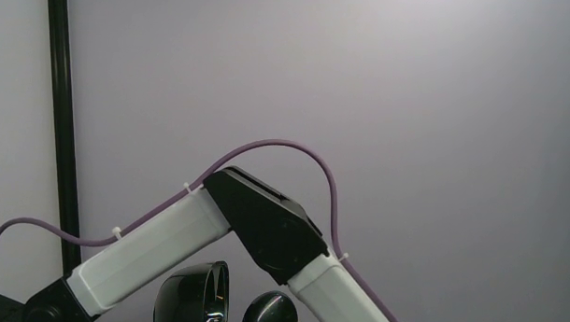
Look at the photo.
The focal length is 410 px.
Prompt: farther from camera: the surface at 149,72 or the surface at 544,12?
Response: The surface at 149,72

Prompt: Compared to the surface at 563,181, how much farther from the lens is the surface at 34,114 (centimeters)?
Response: 15.2 centimeters

Prompt: closer to camera: the surface at 222,214 or the surface at 392,292?
Response: The surface at 222,214

Prompt: What's the distance to the surface at 349,188 from the camera position (centimeters)?
Response: 76.5 centimeters

